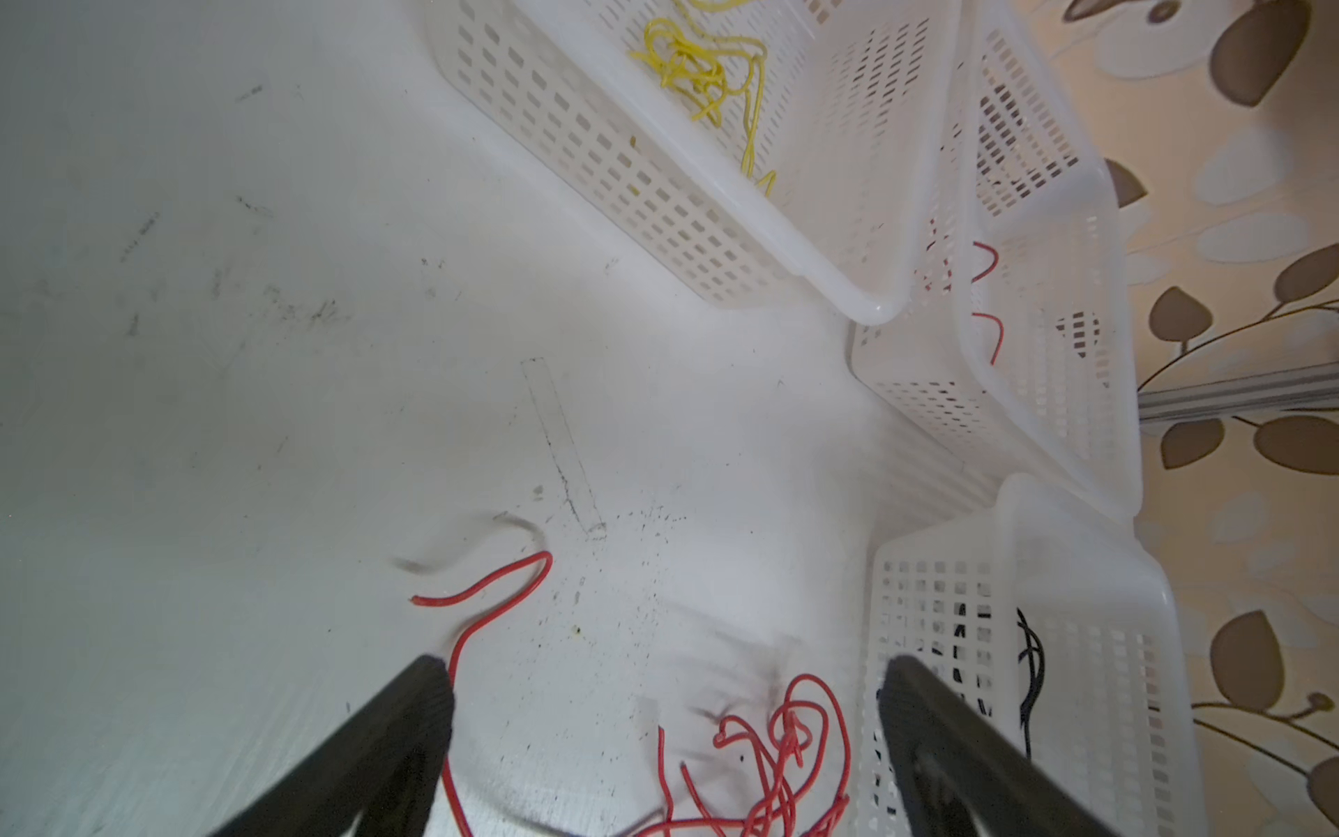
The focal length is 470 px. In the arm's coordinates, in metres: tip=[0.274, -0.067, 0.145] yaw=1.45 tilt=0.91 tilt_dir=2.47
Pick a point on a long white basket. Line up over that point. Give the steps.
Long white basket: at (537, 59)
Spot straight below the gripper: (491, 619)
Error right in the image ~ -0.022 m (measured parallel to the ground, though from here the point appears right of the landing spot)
Error up in the image ~ 0.193 m
Image right, in the arm's axes = (cos(yaw), sin(yaw)) = (cos(1.45), sin(1.45)) = (0.121, 0.993)
Image up, in the arm's axes = (-sin(yaw), cos(yaw)) = (-0.993, 0.121)
Move = error right * image right + error up * image up = -0.022 * (0.121, 0.993) + 0.193 * (-0.993, 0.121) = (-0.194, 0.002) m
Target = tip + move = (0.274, -0.067) + (-0.194, 0.002) = (0.080, -0.065) m
Length of the move = sqrt((-0.194)**2 + 0.002**2) = 0.194 m
Lined up already (within 0.02 m)? 0.194 >= 0.02, so no
